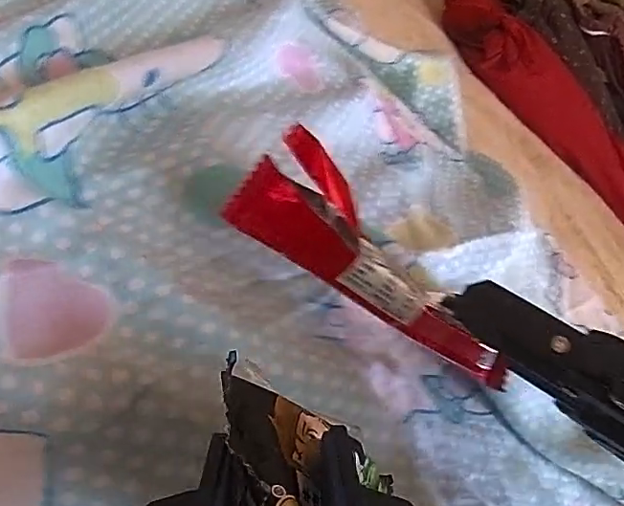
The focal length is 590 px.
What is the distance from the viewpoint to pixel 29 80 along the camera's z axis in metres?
0.163

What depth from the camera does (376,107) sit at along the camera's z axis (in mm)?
313

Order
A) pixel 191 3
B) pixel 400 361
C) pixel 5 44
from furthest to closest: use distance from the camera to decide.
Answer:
pixel 191 3
pixel 400 361
pixel 5 44

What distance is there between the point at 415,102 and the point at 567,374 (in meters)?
0.257

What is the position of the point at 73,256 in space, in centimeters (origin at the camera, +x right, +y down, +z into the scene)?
(-5.8, 0.0, 13.7)

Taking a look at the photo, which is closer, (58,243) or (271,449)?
(271,449)

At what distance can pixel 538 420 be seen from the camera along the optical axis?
8.88 inches

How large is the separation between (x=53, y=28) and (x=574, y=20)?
770mm

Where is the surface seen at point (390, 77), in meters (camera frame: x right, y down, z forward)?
(0.052, -0.115, 0.371)

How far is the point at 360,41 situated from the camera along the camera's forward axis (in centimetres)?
36.1

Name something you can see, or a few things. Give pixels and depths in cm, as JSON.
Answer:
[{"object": "dark snack wrapper", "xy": [286, 461], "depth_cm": 10.7}]

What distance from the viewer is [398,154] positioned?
0.305m

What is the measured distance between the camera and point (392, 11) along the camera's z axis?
25.72 inches

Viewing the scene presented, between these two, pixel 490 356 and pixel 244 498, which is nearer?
pixel 244 498

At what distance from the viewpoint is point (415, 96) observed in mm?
378

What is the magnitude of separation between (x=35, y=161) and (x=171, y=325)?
0.184ft

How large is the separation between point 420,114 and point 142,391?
301mm

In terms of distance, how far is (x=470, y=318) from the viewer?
0.186 m
